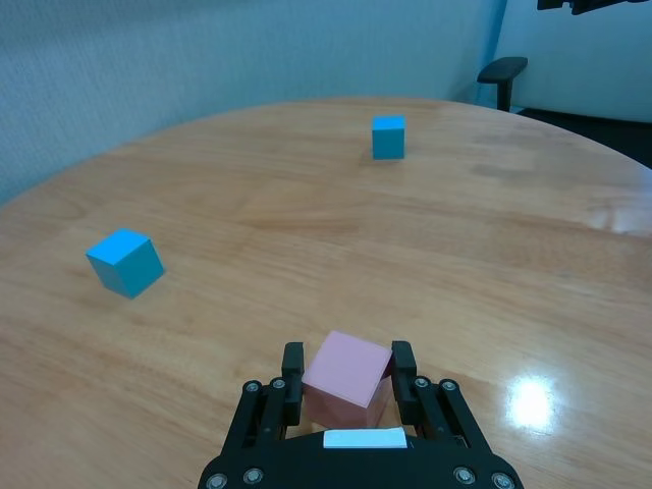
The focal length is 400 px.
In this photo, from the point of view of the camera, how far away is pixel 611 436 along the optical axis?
165 mm

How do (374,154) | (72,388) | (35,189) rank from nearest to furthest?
(72,388) → (374,154) → (35,189)

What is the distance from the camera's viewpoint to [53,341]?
0.239 meters

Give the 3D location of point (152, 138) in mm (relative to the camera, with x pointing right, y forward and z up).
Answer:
(-209, 491, 137)

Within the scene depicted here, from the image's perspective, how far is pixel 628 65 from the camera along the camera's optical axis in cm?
104.3

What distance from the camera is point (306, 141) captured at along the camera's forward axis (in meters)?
0.435

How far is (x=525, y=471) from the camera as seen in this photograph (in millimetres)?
158

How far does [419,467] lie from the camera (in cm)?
9.6

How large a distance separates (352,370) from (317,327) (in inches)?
2.60

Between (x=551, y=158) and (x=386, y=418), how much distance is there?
11.39 inches

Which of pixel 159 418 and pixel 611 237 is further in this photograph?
pixel 611 237

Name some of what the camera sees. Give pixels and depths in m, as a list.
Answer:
- dark office chair [504,71]: 1.062 m

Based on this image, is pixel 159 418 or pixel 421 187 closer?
pixel 159 418

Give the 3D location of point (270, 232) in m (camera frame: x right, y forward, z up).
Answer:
(-0.039, 0.306, 0.012)

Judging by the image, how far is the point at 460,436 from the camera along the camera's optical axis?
12.3 centimetres

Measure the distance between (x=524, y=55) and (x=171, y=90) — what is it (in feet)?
3.573

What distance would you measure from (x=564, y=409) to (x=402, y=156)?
0.259m

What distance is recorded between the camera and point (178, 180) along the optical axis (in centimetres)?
39.2
